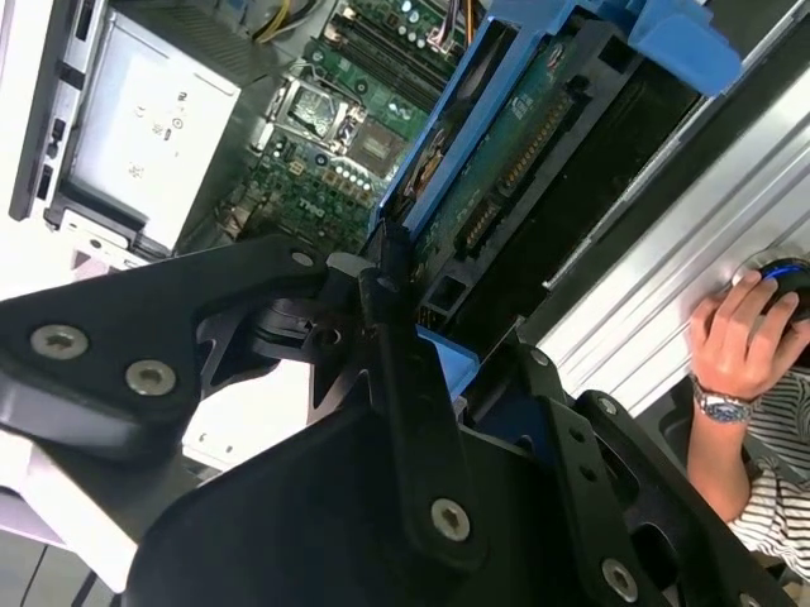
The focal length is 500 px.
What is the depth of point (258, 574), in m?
0.057
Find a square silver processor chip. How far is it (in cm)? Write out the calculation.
Position in the image: (377, 146)
Edge pixels: (365, 166), (388, 129)
Apparent span = sqrt((388 - 365)^2 + (166 - 129)^2) = 44 px
Real span ≈ 3.9 cm
Depth = focal length * real span / apparent span = 500 * 3.9 / 44 = 44.3 cm
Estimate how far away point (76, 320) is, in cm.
7.2
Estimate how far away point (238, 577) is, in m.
0.056
